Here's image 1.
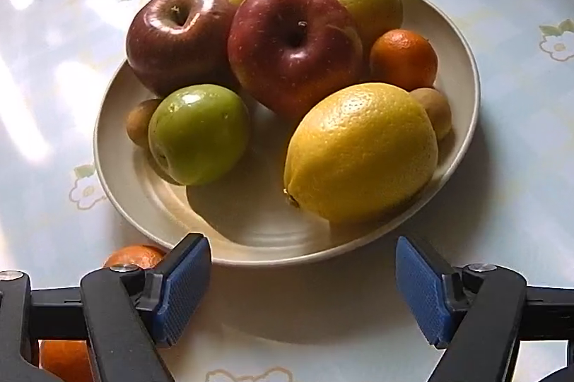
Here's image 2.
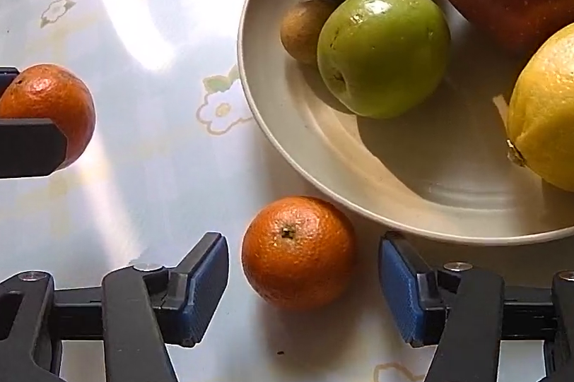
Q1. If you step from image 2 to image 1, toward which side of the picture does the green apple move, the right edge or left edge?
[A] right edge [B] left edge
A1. B

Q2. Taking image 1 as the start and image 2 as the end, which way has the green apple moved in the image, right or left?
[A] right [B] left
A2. A

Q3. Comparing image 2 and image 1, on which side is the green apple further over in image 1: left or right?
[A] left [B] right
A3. A

